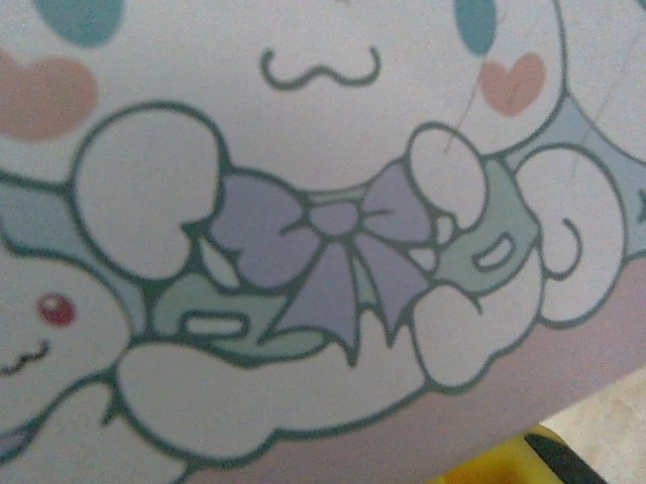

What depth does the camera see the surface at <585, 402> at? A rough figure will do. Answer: 17 cm
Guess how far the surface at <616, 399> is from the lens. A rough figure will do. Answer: 18 cm
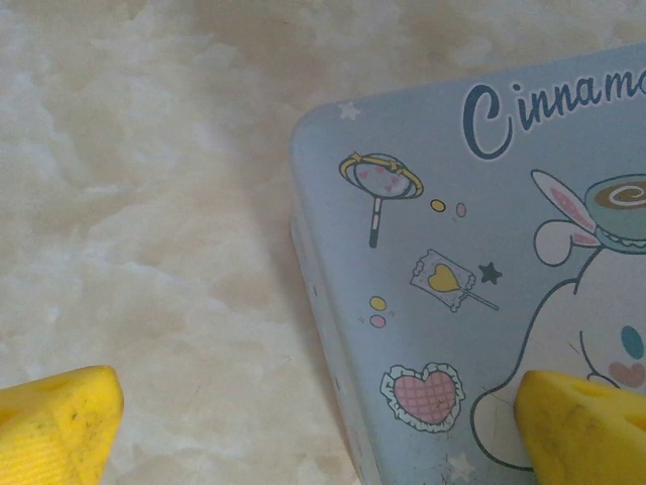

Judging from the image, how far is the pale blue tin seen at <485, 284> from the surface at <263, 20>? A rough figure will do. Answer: 18 cm
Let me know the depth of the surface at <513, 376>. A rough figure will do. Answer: 9 cm
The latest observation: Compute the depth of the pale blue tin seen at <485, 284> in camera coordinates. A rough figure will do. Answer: 10 cm
